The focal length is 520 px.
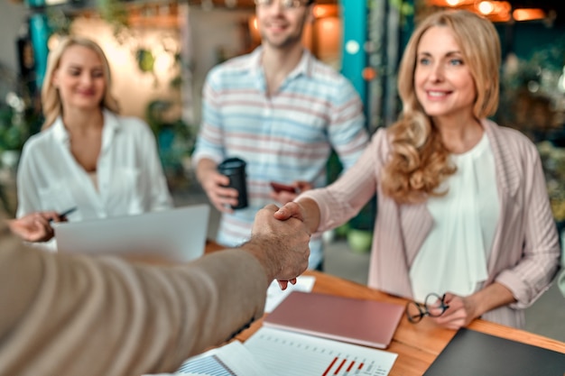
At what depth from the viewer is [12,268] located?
62 cm

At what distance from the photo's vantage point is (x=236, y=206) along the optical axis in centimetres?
204

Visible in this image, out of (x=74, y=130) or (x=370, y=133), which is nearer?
(x=74, y=130)

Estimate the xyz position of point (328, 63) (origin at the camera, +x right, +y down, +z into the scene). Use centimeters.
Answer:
(62, -165, 685)

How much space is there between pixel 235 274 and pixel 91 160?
184cm

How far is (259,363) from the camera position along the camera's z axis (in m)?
1.34

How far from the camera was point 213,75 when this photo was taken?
2725 millimetres

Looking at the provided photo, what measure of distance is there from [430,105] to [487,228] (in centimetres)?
48

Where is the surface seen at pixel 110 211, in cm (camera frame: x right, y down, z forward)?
(-82, 11, 245)

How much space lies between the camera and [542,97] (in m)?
4.89

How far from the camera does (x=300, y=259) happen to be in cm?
124

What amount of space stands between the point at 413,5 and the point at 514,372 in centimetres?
366

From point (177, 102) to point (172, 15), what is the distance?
1218 millimetres

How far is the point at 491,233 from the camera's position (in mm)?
1825

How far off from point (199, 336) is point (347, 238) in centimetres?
472

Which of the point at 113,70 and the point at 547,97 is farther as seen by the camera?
the point at 113,70

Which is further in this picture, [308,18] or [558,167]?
[558,167]

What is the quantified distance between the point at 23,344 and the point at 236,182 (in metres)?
1.41

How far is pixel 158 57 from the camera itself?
6.97 meters

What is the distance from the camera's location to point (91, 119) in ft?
8.29

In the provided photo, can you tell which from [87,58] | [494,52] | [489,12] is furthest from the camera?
[489,12]

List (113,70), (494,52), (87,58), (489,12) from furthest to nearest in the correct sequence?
1. (113,70)
2. (489,12)
3. (87,58)
4. (494,52)

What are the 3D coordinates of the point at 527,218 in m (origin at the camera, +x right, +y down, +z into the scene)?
(0.87, 0.11, 1.83)
